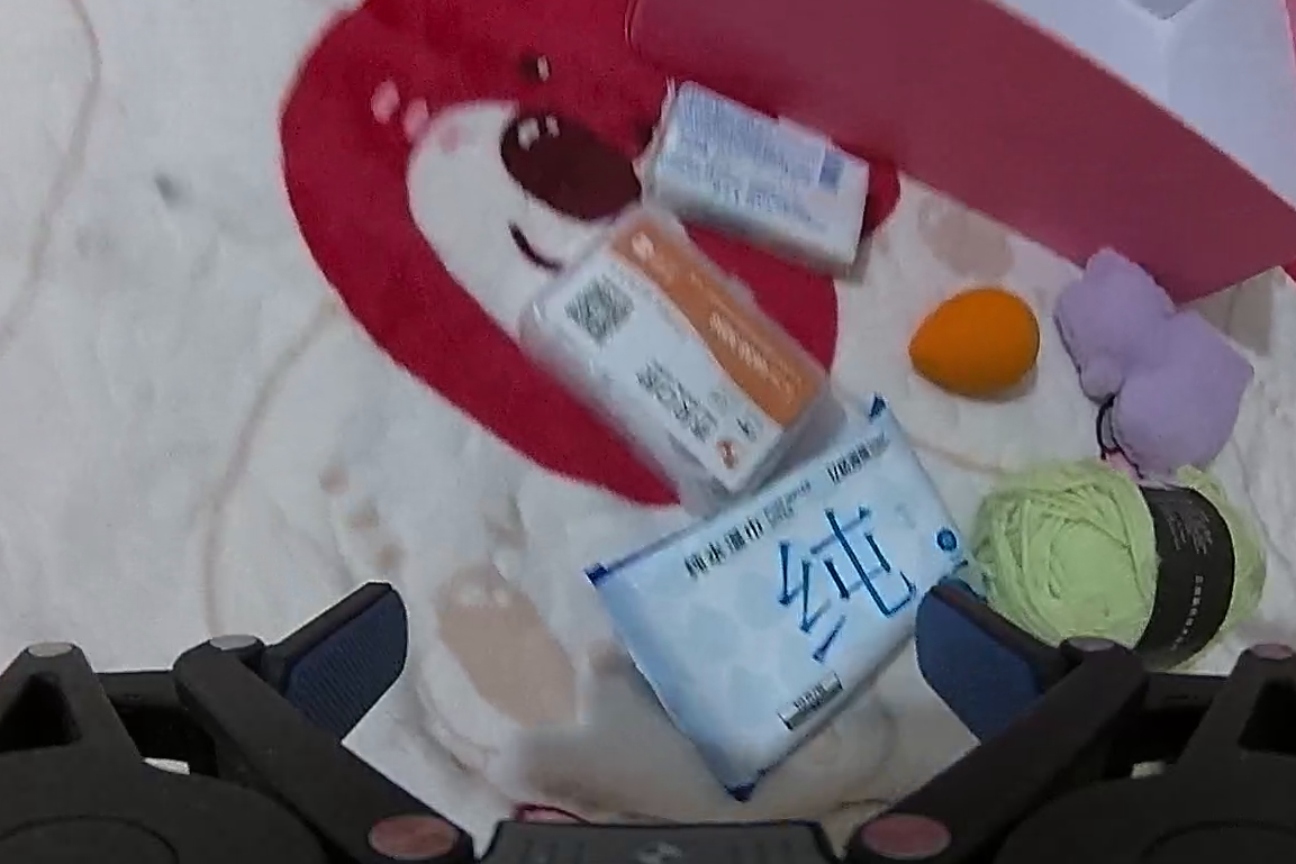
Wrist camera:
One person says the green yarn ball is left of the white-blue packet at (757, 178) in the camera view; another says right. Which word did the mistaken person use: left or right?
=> left
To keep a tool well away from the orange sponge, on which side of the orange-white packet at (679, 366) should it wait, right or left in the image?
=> left
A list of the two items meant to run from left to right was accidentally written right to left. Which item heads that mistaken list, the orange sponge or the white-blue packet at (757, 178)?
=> the orange sponge
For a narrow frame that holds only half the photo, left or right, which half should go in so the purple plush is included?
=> right
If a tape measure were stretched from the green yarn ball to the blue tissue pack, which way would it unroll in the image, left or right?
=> left
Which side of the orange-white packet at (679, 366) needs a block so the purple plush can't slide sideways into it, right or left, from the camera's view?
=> right
